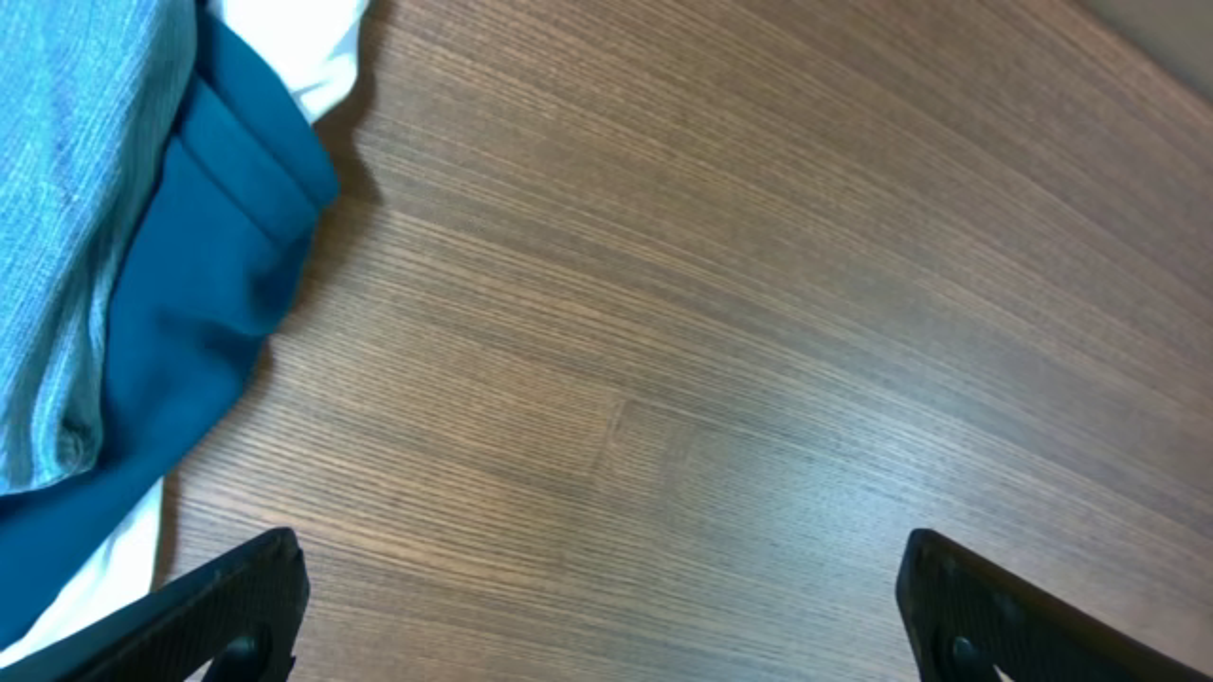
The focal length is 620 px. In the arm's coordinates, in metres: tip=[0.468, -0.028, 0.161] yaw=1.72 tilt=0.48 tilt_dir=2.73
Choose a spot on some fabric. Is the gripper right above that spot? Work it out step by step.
Fabric: at (110, 580)
Going straight down, the gripper lands at: (495, 399)
Error right in the picture: about -0.136 m
Error up in the picture: about -0.059 m
Picture right, in the arm's axes = (cos(yaw), sin(yaw)) = (cos(1.72), sin(1.72)) = (-0.149, 0.989)
Picture up, in the arm's axes = (-sin(yaw), cos(yaw)) = (-0.989, -0.149)
Move = error right * picture right + error up * picture up = -0.136 * (-0.149, 0.989) + (-0.059) * (-0.989, -0.149) = (0.079, -0.126) m
Target = tip + move = (0.468, -0.028) + (0.079, -0.126) = (0.547, -0.154) m
Length of the move = sqrt(0.079^2 + (-0.126)^2) = 0.149 m
Lined up (within 0.02 m)? 0.149 >= 0.02, so no
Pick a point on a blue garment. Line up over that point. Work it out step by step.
Blue garment: at (209, 277)
Going straight down, the gripper lands at: (495, 399)
Error right in the picture: about -0.093 m
Error up in the picture: about 0.047 m
Picture right, in the arm's axes = (cos(yaw), sin(yaw)) = (cos(1.72), sin(1.72)) = (-0.149, 0.989)
Picture up, in the arm's axes = (-sin(yaw), cos(yaw)) = (-0.989, -0.149)
Move = error right * picture right + error up * picture up = -0.093 * (-0.149, 0.989) + 0.047 * (-0.989, -0.149) = (-0.033, -0.099) m
Target = tip + move = (0.468, -0.028) + (-0.033, -0.099) = (0.435, -0.127) m
Length of the move = sqrt((-0.033)^2 + (-0.099)^2) = 0.104 m
Lined up already (within 0.02 m)? 0.104 >= 0.02, so no
